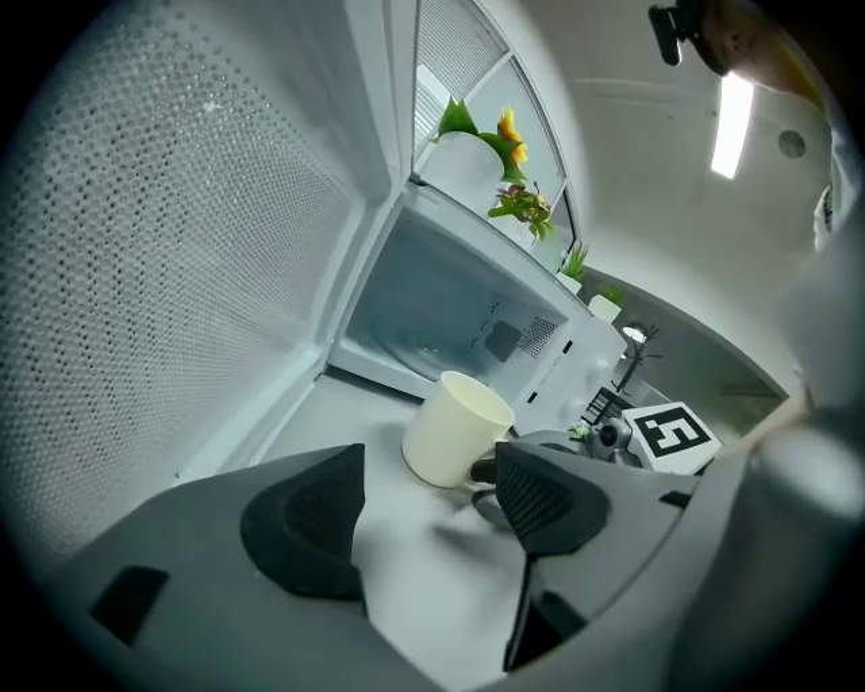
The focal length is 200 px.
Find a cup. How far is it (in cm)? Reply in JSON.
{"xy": [457, 429], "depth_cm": 15.5}
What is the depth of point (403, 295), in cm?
46.9
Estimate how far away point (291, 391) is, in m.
0.138
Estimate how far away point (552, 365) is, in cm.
30.4
